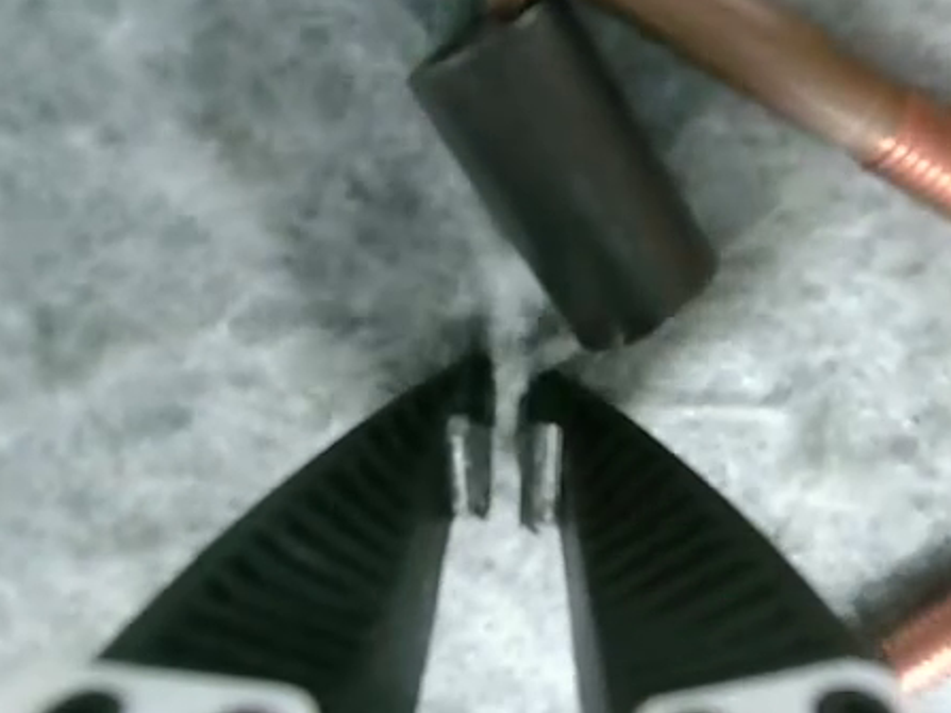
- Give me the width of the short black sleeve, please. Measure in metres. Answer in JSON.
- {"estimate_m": 0.017}
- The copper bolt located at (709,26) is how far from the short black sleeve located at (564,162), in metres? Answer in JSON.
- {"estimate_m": 0.018}
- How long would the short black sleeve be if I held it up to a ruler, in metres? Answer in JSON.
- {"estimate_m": 0.035}
